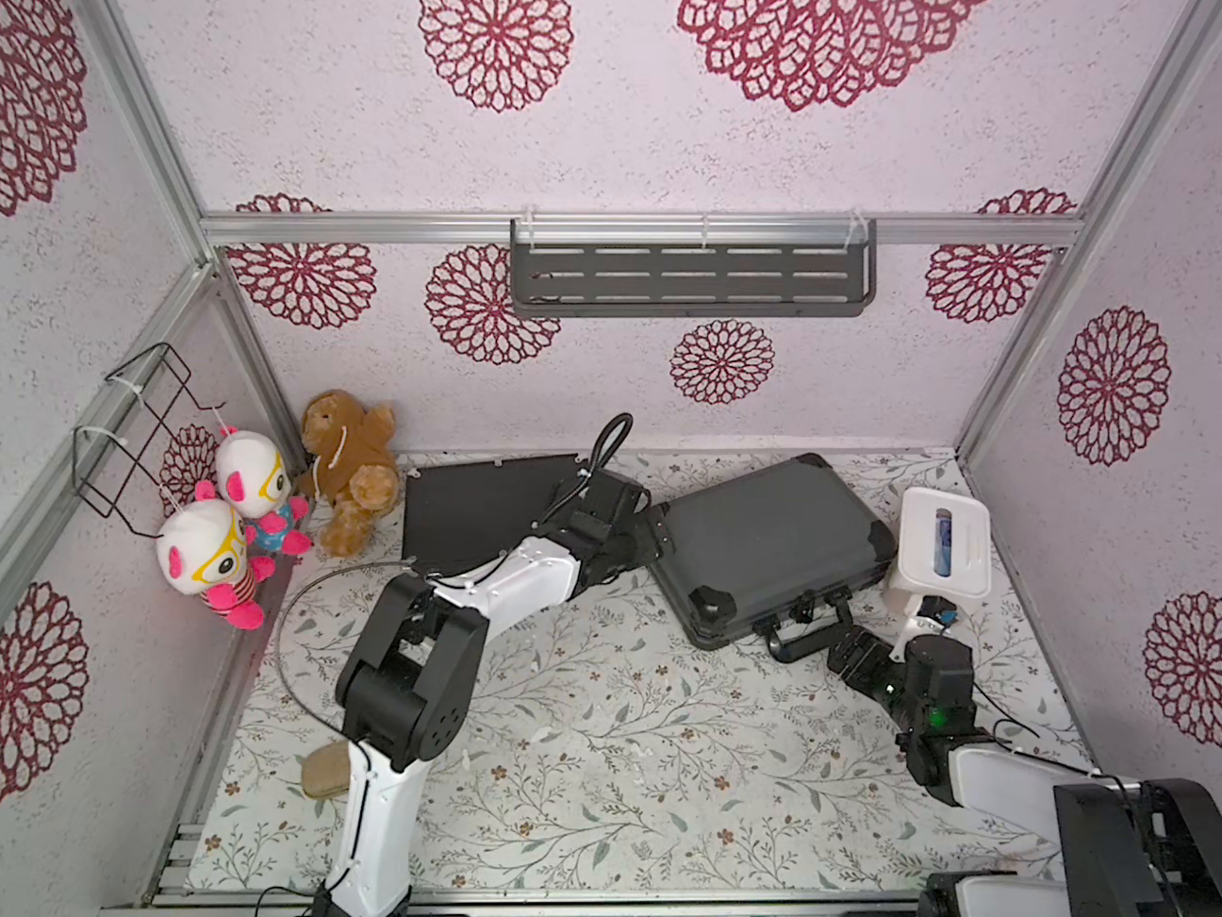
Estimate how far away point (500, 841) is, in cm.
83.8
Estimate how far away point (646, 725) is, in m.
0.924
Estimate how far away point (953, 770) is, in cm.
65.0
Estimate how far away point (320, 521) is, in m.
1.147
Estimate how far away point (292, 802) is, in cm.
86.4
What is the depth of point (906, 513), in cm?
104.5
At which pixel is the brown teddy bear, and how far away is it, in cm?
(354, 475), 100.2 cm
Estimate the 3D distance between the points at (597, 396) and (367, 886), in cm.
81.4
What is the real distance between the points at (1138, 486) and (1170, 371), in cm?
14.6
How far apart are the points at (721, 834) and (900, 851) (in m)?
0.210
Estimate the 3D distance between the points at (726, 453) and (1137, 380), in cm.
58.8
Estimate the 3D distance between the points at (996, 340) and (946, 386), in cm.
10.2
